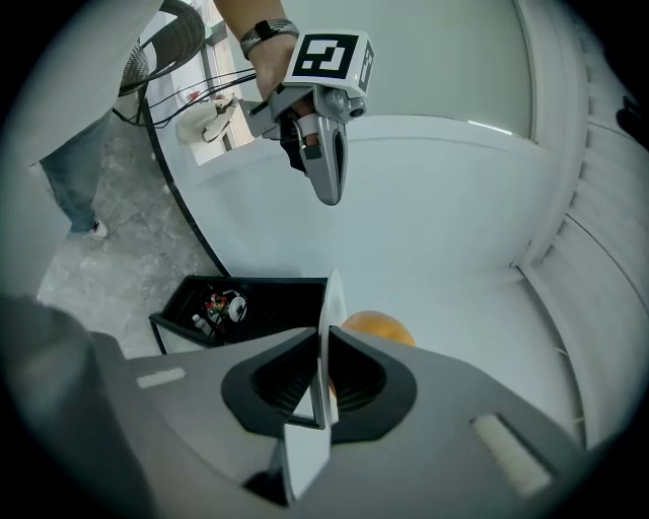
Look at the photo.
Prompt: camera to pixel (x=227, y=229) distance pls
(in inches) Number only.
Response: 35.6

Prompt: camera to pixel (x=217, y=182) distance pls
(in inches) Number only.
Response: 27.6

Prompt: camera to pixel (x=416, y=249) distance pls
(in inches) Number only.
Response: 32.9

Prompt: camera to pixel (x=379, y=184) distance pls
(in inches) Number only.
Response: 25.3

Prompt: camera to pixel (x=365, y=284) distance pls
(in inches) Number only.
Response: 42.4

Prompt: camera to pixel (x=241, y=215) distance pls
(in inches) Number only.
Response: 32.5

